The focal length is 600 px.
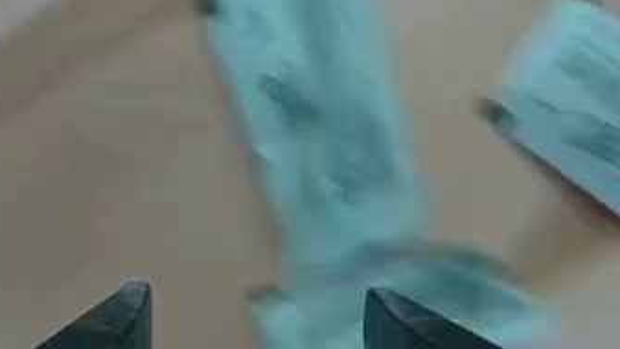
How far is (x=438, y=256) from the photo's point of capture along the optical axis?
0.14 m

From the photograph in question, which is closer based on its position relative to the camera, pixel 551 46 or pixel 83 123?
pixel 83 123

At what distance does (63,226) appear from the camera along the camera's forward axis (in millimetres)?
112

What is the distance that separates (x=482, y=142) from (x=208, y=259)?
67mm

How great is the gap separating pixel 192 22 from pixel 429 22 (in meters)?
0.05

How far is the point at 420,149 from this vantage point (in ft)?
0.45

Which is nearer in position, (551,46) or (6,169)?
(6,169)

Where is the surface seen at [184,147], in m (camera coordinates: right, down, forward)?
(-0.025, -0.005, 0.119)

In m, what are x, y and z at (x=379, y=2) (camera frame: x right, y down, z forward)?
(0.014, -0.035, 0.130)

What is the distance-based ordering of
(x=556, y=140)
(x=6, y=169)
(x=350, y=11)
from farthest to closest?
(x=556, y=140) > (x=350, y=11) > (x=6, y=169)

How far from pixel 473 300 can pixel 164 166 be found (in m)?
0.08

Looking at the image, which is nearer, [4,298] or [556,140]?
[4,298]

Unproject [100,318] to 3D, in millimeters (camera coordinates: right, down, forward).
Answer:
(-32, 22, 86)

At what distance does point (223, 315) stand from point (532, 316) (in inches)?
3.04

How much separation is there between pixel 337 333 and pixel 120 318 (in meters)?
0.06

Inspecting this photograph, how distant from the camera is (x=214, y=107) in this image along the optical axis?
120 mm

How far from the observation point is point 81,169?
11.2 cm

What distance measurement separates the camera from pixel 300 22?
123 millimetres

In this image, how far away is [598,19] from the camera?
0.15 m

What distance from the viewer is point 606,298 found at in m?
0.16

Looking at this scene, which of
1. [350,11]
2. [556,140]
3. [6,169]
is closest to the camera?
[6,169]

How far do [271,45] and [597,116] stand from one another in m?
0.08

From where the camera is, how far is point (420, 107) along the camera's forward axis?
136 millimetres
